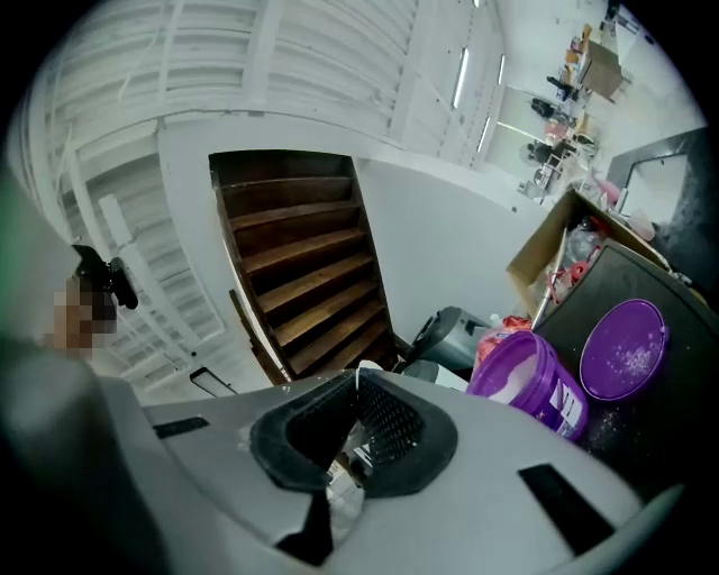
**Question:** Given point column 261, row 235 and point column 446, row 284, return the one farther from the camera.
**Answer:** point column 446, row 284

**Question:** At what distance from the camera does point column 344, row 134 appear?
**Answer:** 1.11 metres

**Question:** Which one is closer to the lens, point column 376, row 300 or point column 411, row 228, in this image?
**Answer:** point column 411, row 228

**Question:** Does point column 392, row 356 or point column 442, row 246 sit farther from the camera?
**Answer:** point column 392, row 356

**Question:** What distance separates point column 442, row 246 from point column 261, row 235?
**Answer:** 1.39 metres

